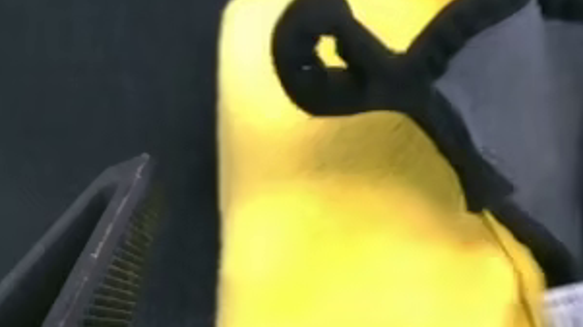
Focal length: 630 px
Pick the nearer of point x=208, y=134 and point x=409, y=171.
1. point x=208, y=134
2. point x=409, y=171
2
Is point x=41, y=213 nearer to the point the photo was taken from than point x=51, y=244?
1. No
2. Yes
1
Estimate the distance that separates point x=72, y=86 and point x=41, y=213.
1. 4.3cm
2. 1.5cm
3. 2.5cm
1
